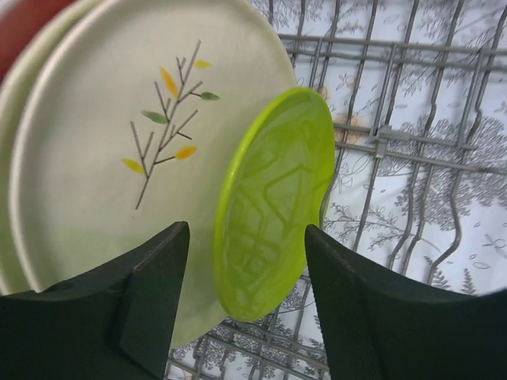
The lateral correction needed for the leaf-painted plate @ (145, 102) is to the left.
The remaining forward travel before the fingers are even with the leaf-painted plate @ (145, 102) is 0.043 meters.
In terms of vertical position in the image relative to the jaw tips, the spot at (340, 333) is further down.
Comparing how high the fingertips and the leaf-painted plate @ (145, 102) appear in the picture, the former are lower.
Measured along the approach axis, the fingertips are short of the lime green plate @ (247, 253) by 0.015 meters.
